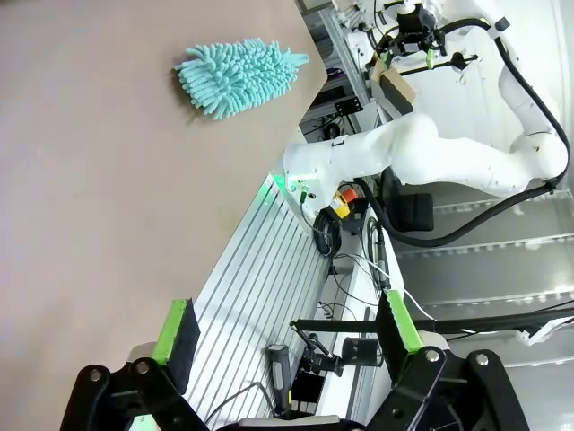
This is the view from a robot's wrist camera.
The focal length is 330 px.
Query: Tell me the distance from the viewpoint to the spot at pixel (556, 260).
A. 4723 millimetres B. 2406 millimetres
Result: B
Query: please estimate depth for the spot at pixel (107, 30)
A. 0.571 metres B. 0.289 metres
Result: B
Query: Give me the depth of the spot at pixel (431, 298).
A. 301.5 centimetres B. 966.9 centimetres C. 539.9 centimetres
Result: A
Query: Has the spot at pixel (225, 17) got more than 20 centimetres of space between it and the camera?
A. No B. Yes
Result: B
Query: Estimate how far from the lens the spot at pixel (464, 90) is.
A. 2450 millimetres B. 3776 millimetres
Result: A
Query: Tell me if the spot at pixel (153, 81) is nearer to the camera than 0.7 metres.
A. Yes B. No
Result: A
